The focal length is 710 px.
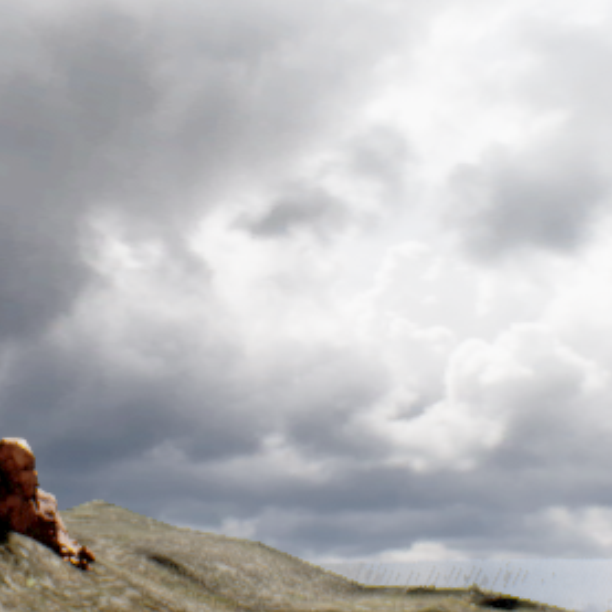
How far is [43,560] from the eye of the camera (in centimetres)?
6025

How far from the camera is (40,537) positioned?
6489cm

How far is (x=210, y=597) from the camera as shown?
258ft

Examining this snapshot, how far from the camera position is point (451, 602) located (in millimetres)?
78216

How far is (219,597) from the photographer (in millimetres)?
78997

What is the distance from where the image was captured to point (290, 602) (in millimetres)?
83610

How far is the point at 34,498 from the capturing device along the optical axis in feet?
214

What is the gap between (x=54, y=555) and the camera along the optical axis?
202 ft

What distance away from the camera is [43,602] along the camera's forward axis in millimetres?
54864
